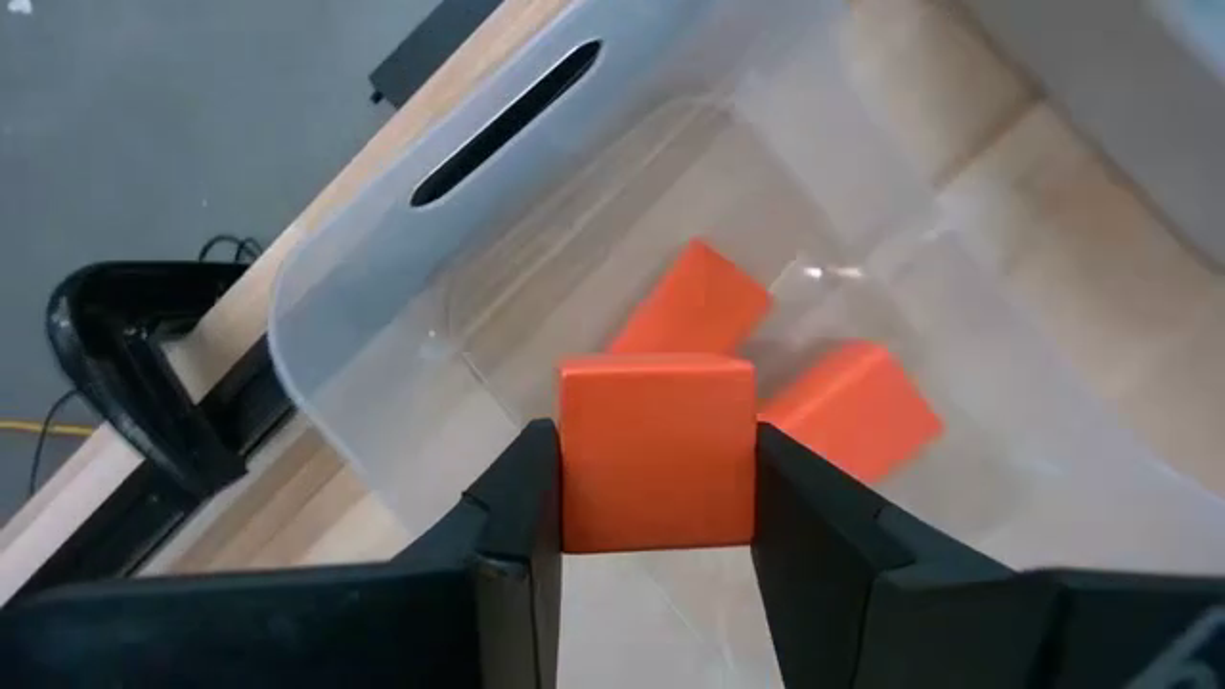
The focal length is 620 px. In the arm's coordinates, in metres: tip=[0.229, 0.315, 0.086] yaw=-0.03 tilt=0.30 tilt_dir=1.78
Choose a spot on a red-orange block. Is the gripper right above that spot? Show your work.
Red-orange block: pixel (657, 420)
Where the gripper would land: (674, 458)
Gap right in the picture ~ -0.002 m
Gap up in the picture ~ 0.009 m
Picture right, in the arm's axes = (cos(yaw), sin(yaw)) = (cos(-0.03), sin(-0.03)) = (1.000, -0.030)
Picture up, in the arm's axes = (-sin(yaw), cos(yaw)) = (0.030, 1.000)
Move = gap right * picture right + gap up * picture up = -0.002 * (1.000, -0.030) + 0.009 * (0.030, 1.000) = (-0.002, 0.009) m
New position = tip + move = (0.229, 0.315) + (-0.002, 0.009) = (0.227, 0.324) m
Distance to move = sqrt((-0.002)**2 + 0.009**2) = 0.009 m
Lined up (within 0.02 m)? 0.009 < 0.02, so yes
